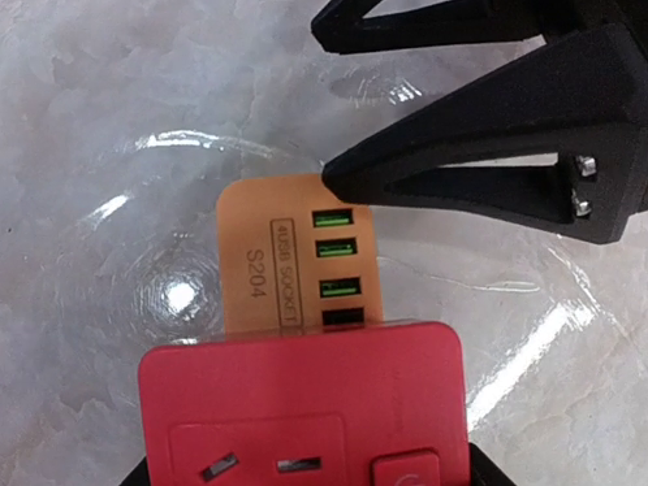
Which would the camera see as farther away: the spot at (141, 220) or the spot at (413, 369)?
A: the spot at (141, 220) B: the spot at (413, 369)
A: the spot at (141, 220)
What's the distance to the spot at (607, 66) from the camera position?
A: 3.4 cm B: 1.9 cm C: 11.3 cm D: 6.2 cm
D: 6.2 cm
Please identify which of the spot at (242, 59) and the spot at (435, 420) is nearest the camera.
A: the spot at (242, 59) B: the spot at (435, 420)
B: the spot at (435, 420)
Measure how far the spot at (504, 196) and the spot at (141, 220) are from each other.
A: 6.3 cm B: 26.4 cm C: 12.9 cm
C: 12.9 cm
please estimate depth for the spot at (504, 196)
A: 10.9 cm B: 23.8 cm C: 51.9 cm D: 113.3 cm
A: 10.9 cm
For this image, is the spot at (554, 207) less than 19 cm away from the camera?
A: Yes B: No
A: Yes
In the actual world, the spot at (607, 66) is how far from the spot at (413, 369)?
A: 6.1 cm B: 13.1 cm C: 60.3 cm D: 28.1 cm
A: 6.1 cm
